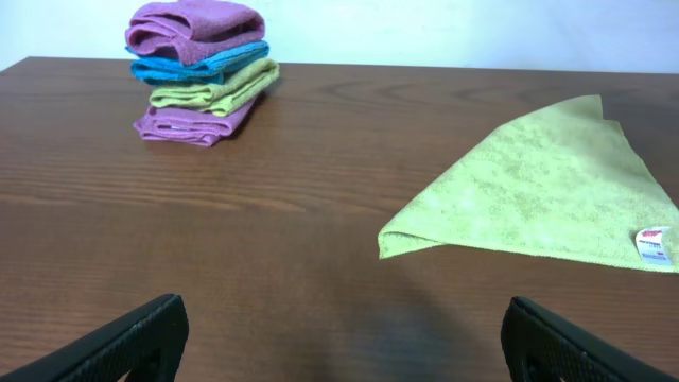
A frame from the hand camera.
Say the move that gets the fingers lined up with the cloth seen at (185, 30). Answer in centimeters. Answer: 16.7 cm to the left and 6.6 cm up in the end effector's frame.
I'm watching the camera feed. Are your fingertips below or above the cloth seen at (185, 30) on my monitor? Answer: In the photo, the fingertips are below the cloth seen at (185, 30).
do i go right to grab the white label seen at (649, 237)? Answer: Yep
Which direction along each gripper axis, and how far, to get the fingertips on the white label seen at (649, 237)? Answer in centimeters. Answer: The TCP reaches the white label seen at (649, 237) after a tool-frame translation of 27.4 cm to the right, 9.7 cm down and 18.4 cm forward.
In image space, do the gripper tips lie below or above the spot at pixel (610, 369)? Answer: The gripper tips appear above the spot at pixel (610, 369) in the shot.
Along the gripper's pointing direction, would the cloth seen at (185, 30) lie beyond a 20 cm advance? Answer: Yep
